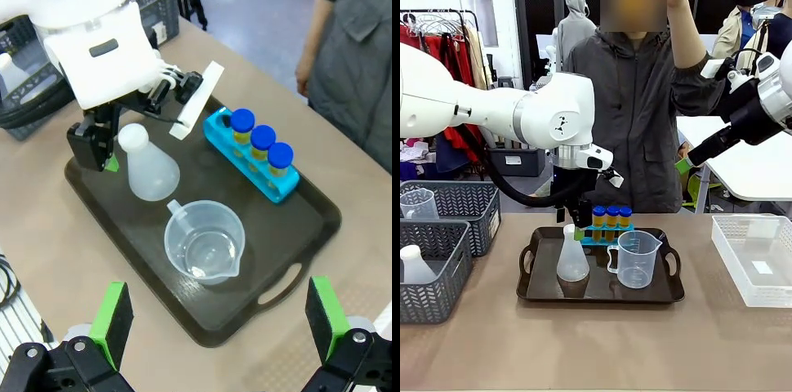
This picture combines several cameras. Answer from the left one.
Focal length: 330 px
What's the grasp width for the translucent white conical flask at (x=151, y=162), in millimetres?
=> My estimate is 61 millimetres.
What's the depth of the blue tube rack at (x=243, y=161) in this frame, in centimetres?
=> 51.9 centimetres, roughly.
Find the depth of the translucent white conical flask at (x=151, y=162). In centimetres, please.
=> Its depth is about 45.2 centimetres.
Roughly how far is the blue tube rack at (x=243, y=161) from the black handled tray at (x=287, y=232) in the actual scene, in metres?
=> 0.130 metres
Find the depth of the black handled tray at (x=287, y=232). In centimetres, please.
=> It's about 49.7 centimetres away.
